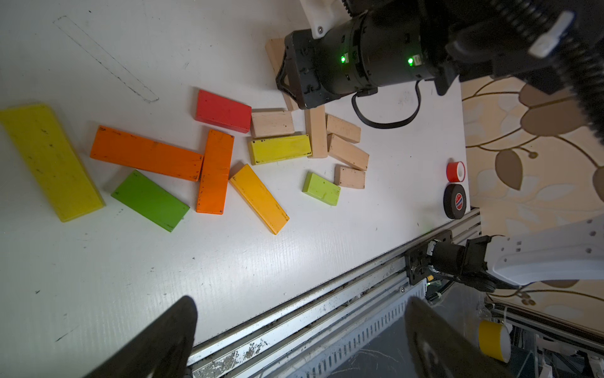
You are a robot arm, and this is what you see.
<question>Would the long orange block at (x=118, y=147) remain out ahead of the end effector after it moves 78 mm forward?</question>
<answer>yes</answer>
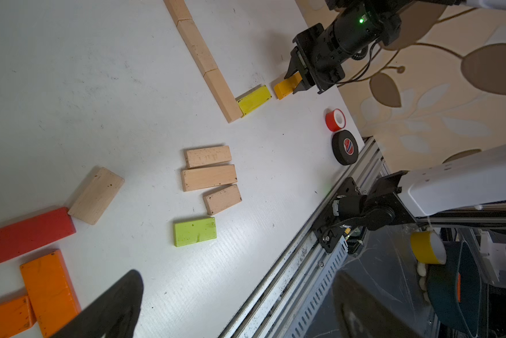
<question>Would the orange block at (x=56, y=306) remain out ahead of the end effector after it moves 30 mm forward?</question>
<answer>yes</answer>
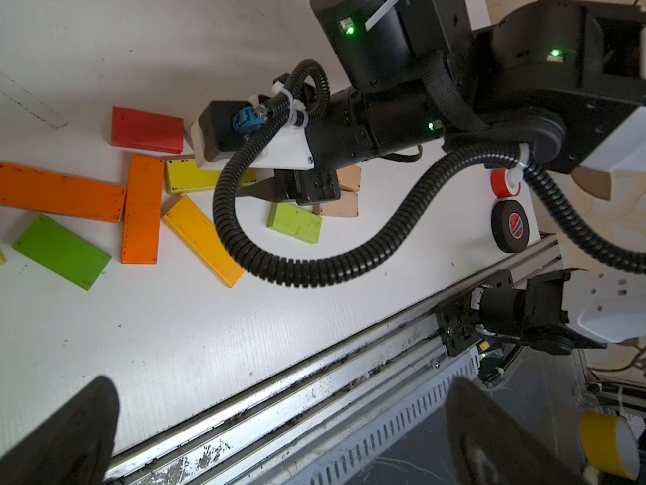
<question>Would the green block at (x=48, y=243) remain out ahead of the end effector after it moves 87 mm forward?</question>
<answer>yes</answer>
